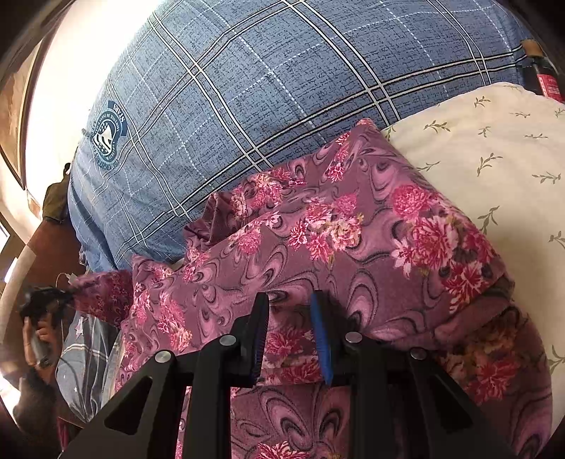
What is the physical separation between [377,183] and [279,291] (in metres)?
0.087

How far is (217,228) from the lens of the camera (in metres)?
0.240

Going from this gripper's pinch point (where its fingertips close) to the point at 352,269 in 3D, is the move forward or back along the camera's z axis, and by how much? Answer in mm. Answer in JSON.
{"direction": "back", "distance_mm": 24}

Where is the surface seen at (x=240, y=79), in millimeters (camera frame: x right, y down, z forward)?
(-51, -180, 191)

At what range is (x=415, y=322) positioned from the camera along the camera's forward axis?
0.073 metres

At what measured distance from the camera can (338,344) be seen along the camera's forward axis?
75 millimetres

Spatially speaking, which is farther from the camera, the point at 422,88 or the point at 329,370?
the point at 422,88

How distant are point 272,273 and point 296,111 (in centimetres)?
16.7

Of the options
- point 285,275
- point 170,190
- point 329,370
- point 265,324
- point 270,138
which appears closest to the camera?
point 329,370

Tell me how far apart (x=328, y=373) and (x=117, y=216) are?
490 millimetres

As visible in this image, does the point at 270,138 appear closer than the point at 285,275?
No

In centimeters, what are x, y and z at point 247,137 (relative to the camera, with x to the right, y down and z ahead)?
(-4.5, -11.8, 22.7)

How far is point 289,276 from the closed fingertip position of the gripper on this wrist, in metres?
0.014

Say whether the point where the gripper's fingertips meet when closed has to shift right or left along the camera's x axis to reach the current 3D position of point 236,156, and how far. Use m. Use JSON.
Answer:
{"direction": "left", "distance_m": 0.061}

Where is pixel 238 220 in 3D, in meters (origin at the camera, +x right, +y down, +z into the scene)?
(-0.055, -0.022, 0.244)

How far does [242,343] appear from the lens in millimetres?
78

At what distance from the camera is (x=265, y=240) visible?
0.528 ft

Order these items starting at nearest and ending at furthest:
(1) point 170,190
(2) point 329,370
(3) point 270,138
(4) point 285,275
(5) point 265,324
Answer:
1. (2) point 329,370
2. (5) point 265,324
3. (4) point 285,275
4. (3) point 270,138
5. (1) point 170,190

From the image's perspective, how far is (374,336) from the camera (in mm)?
83

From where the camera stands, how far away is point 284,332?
0.363ft

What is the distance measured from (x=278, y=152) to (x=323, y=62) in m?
0.114

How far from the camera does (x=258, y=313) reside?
0.319ft

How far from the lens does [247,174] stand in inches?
9.91

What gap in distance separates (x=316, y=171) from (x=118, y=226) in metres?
0.442

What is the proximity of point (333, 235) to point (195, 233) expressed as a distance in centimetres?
23.7

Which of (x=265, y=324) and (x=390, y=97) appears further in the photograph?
(x=390, y=97)

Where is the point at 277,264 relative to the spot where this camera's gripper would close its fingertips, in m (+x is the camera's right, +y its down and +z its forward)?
(-0.007, -0.020, 0.013)
